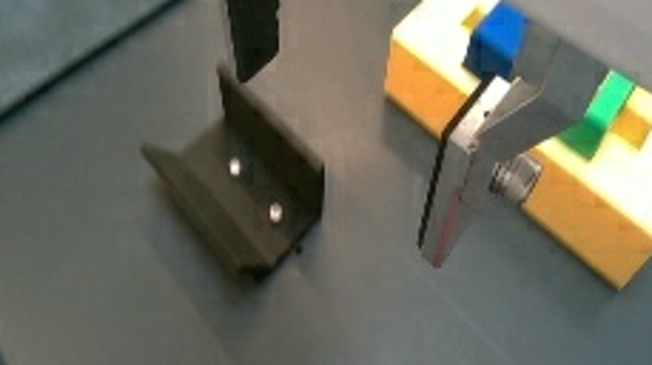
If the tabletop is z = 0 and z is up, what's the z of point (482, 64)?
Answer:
About 2.5 inches
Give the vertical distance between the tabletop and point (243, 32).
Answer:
About 7.8 inches
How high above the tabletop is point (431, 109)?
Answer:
About 0.7 inches
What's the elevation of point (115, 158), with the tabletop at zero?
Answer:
About 0.0 inches
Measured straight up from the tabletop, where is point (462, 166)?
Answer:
About 8.3 inches
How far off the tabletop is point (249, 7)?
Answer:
About 8.0 inches
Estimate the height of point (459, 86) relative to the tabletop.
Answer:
About 2.0 inches
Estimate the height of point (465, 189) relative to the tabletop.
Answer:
About 8.1 inches
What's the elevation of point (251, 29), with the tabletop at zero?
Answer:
About 7.7 inches
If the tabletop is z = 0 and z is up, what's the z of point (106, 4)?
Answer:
About 0.0 inches
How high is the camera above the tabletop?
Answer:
About 11.7 inches
